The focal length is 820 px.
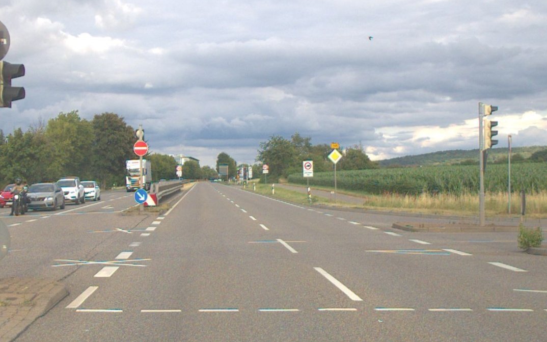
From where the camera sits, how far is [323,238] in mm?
22076

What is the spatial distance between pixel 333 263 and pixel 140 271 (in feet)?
11.9

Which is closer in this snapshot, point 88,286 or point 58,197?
point 88,286

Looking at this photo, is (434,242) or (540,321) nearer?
(540,321)

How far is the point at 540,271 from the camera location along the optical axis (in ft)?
47.8

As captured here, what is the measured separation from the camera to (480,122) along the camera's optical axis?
86.0 ft

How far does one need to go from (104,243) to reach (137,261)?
448 centimetres

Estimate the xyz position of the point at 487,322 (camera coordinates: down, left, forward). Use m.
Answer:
(1.56, -2.31, 9.04)

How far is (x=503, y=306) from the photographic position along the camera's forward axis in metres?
10.3

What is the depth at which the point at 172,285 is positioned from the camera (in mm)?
11935

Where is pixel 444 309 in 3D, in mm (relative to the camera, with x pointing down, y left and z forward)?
(1587, -2053, 10050)

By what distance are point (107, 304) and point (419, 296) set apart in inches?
161

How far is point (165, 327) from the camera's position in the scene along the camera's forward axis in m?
8.56

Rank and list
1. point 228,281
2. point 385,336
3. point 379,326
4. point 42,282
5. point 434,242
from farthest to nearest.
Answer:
point 434,242
point 228,281
point 42,282
point 379,326
point 385,336

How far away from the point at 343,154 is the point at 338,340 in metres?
38.1

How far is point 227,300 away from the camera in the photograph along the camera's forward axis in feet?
34.3

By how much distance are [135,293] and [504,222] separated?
847 inches

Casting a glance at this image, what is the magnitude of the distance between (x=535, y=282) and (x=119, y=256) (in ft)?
25.7

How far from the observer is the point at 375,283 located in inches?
488

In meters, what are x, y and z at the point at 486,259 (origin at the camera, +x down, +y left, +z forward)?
(1.66, -4.19, 16.55)

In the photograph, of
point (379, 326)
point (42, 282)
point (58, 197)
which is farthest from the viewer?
point (58, 197)

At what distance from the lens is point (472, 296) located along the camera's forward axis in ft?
36.5

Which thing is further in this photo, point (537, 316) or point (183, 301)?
point (183, 301)
